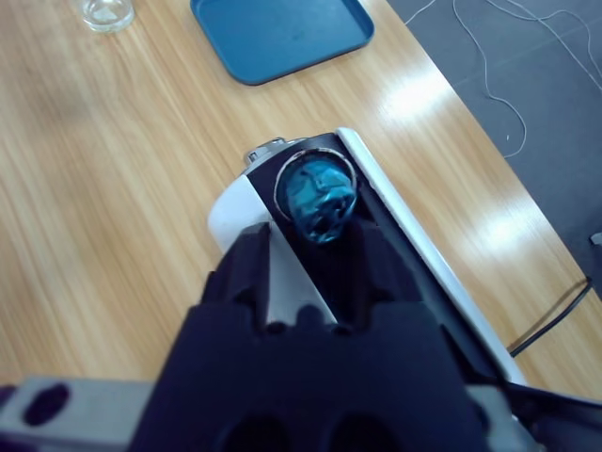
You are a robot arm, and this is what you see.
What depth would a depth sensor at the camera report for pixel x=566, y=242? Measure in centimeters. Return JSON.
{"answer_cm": 134.4}
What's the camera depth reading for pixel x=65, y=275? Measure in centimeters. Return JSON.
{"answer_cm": 29.2}
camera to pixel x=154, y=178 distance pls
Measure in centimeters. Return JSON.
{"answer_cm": 33.1}
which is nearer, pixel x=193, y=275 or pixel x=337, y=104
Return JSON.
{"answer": "pixel x=193, y=275"}
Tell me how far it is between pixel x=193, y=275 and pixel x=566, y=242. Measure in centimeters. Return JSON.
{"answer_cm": 173.1}
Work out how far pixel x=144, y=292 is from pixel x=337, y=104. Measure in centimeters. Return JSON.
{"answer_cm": 34.4}
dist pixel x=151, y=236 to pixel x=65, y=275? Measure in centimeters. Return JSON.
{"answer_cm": 9.3}
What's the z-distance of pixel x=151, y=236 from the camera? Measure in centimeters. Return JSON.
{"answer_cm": 31.6}
